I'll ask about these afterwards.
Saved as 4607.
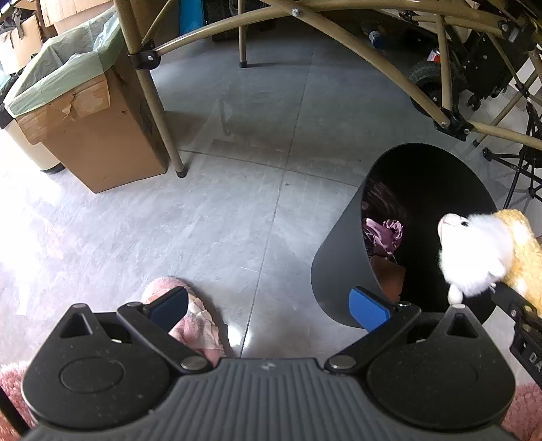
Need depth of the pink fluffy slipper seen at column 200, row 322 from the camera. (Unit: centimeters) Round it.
38 centimeters.
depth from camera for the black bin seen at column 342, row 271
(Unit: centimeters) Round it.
27 centimeters.
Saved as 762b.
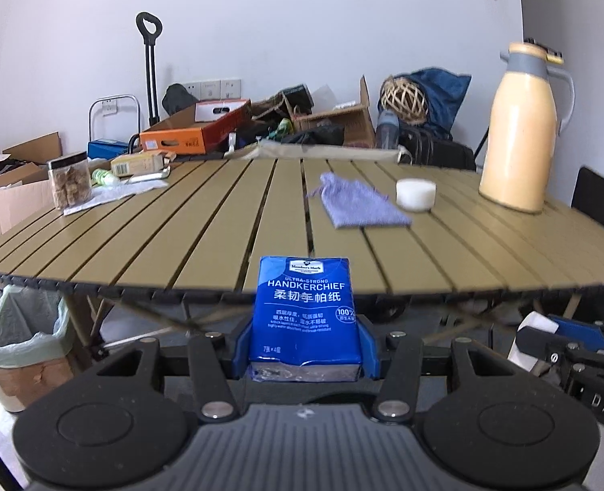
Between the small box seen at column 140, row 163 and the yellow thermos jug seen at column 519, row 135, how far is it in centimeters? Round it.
76 centimeters.
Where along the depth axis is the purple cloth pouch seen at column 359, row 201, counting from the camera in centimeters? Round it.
40 centimeters.
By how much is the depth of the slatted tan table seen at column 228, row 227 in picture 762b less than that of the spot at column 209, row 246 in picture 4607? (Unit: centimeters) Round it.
15 centimeters.
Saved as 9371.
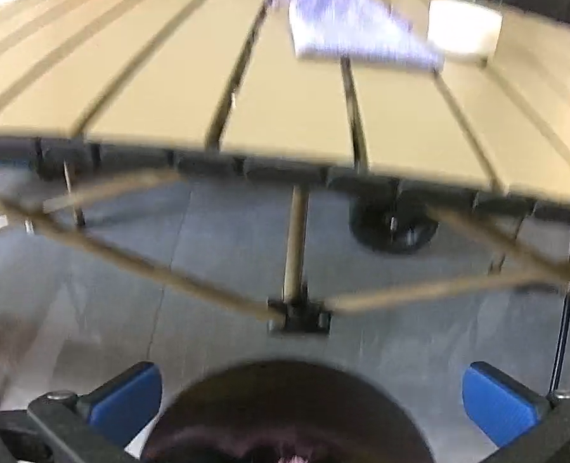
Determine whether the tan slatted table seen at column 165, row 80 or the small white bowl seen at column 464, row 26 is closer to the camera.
The tan slatted table.
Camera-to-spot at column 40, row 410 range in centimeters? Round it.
8 centimeters.
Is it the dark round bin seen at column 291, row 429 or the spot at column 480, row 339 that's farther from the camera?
The spot at column 480, row 339.
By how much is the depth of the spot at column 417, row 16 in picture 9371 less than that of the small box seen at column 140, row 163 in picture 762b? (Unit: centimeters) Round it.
16 centimeters.
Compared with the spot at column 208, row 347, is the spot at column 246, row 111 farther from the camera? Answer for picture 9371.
Nope.
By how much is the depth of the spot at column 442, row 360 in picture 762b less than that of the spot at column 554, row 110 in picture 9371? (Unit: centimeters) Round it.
19 centimeters.
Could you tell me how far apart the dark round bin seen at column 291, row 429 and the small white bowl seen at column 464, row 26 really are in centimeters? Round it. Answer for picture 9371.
40 centimeters.
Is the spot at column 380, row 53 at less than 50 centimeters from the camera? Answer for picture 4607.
Nope.
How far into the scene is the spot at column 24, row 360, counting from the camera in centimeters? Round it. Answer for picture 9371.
63 centimeters.
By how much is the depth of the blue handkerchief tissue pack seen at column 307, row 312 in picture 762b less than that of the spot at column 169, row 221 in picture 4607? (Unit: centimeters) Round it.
35 centimeters.
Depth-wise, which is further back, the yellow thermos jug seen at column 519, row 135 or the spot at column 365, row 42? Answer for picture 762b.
The spot at column 365, row 42.
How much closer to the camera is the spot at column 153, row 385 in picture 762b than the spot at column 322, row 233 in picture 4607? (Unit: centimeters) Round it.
43 centimeters.
